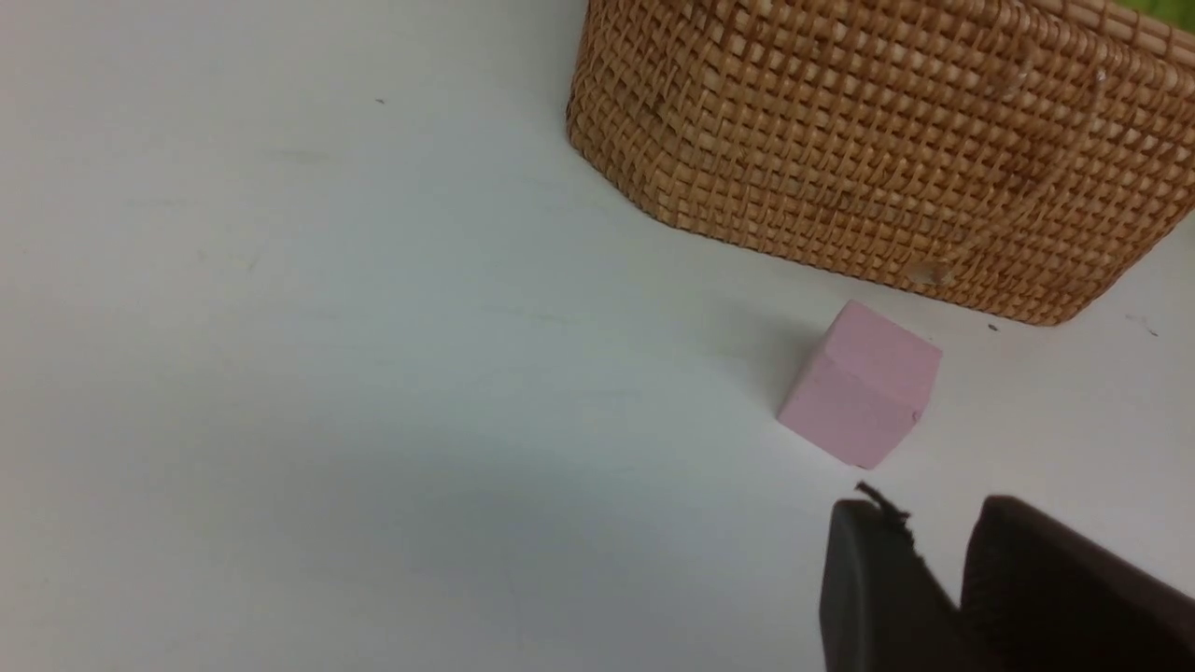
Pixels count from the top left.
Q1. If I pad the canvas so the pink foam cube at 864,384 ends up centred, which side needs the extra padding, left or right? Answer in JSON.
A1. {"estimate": "right"}

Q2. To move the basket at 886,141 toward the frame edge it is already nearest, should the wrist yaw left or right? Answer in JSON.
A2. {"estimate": "left"}

